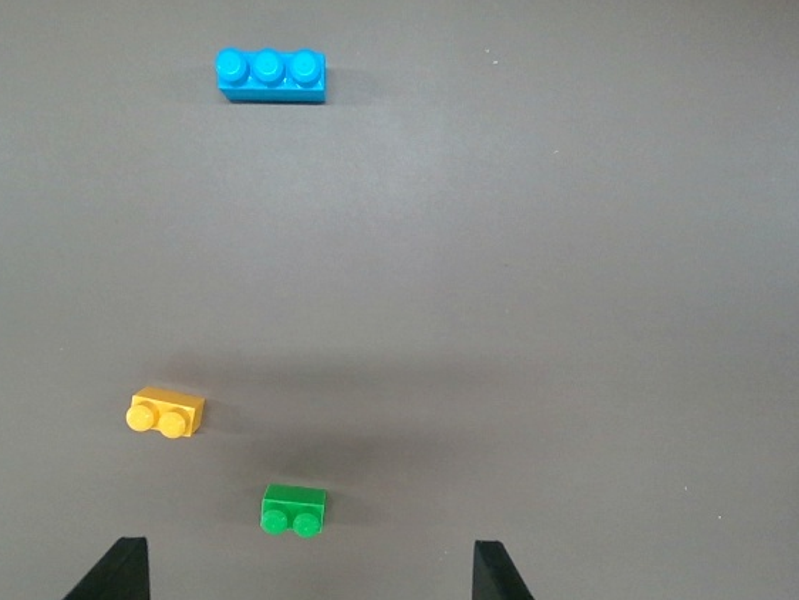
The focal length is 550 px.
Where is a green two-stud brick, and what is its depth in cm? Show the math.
Pixel: (292, 508)
Edge pixels: (261, 507), (323, 514)
Apparent size = sqrt((323 - 261)**2 + (514 - 507)**2) = 62 px
True size ~ 6.3 cm
Distance from the camera = focal length * true size / apparent size = 550 * 6.3 / 62 = 55.9 cm
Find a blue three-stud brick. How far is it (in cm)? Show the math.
Pixel: (250, 76)
Edge pixels: (217, 74), (324, 76)
Apparent size = sqrt((324 - 217)**2 + (76 - 74)**2) = 107 px
True size ~ 9.1 cm
Distance from the camera = focal length * true size / apparent size = 550 * 9.1 / 107 = 46.8 cm
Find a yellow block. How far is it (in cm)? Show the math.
Pixel: (171, 413)
Edge pixels: (130, 406), (200, 420)
Apparent size = sqrt((200 - 130)**2 + (420 - 406)**2) = 71 px
True size ~ 6.7 cm
Distance from the camera = focal length * true size / apparent size = 550 * 6.7 / 71 = 51.9 cm
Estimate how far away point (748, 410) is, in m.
0.575
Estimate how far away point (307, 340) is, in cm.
56.3
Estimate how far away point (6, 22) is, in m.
0.509
